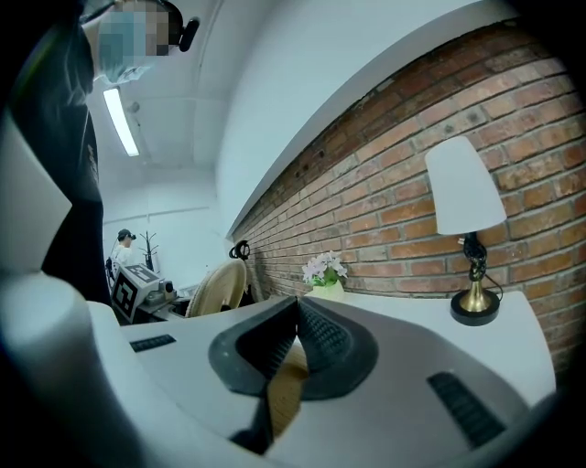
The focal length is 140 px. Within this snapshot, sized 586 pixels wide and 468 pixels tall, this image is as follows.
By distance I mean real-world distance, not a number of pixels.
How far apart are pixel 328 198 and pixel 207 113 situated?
2.403m

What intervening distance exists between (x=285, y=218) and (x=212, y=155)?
9.005ft

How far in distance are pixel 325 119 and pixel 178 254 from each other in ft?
9.935

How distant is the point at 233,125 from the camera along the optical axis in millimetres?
1250

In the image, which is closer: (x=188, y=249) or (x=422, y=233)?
(x=422, y=233)

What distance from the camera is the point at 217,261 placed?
2544mm

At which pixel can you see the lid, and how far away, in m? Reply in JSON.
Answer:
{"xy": [220, 287], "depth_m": 0.221}

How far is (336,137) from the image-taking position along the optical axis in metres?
0.503

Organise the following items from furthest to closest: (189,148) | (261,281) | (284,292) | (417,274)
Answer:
(189,148) → (261,281) → (284,292) → (417,274)

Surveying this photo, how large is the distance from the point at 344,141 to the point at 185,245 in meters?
2.986

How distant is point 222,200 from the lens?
7.106 ft

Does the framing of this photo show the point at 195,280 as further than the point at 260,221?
Yes

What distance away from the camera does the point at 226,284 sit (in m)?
0.242

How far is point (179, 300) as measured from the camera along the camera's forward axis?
7.87 inches

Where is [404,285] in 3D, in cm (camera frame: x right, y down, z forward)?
(37.0, 18.6, 37.9)

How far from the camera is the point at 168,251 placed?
2.052 meters

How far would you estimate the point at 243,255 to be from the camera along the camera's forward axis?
141.8 centimetres

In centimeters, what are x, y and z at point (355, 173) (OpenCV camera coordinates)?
(22.8, -21.7, 47.3)
